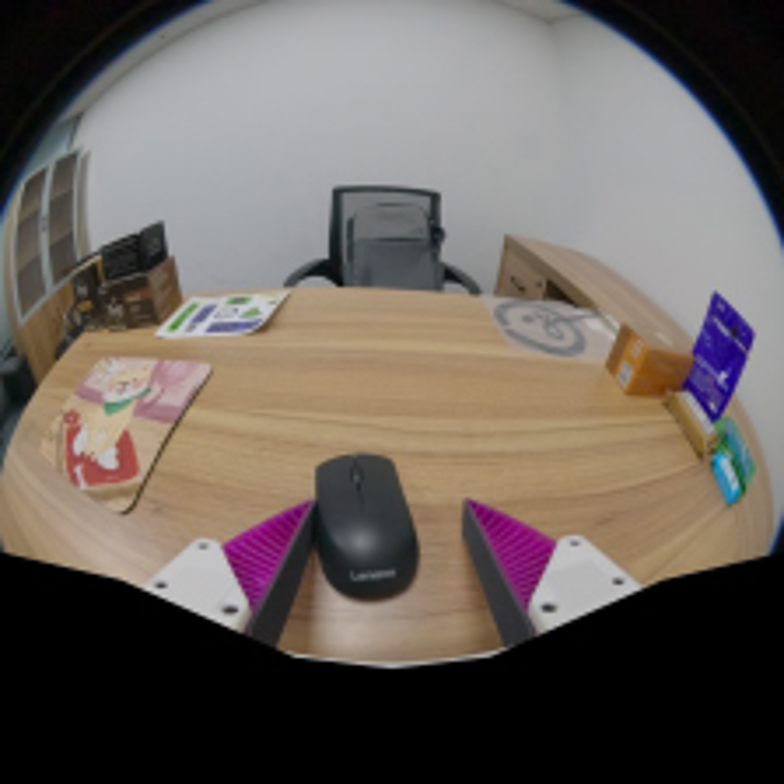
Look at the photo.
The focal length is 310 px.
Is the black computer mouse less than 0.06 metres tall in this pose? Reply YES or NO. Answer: YES
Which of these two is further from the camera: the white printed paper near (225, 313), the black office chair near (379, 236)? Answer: The black office chair
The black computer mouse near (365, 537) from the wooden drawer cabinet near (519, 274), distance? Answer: Approximately 1.097 metres
